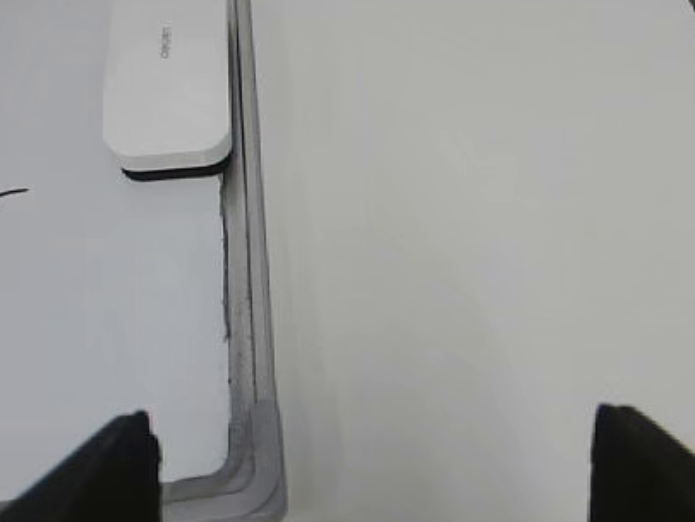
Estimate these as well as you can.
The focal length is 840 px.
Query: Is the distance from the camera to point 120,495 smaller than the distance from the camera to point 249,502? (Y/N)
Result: Y
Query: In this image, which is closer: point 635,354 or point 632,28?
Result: point 635,354
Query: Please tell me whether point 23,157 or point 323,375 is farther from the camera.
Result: point 23,157
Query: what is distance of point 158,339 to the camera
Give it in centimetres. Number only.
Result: 37
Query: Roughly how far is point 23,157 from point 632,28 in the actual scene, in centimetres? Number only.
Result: 35
